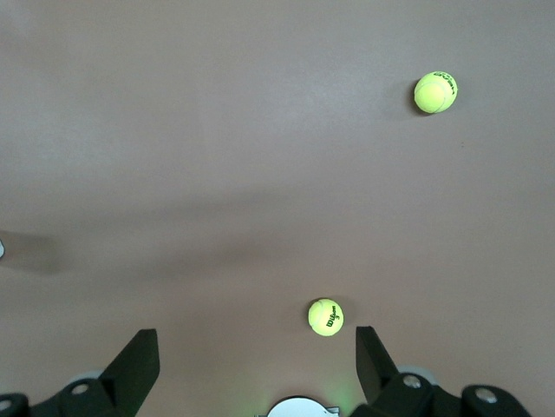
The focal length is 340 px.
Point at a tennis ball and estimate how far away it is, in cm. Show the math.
Location: (436, 89)
Edge pixels: (422, 78), (449, 106)
Size in the image = √((449 - 422)² + (106 - 78)²) = 39 px
Physical size ≈ 6.5 cm
Depth = focal length × physical size / size in the image = 340 × 6.5 / 39 = 56.7 cm
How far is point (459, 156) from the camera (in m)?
0.623
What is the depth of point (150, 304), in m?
0.693
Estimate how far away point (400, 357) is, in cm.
71.6
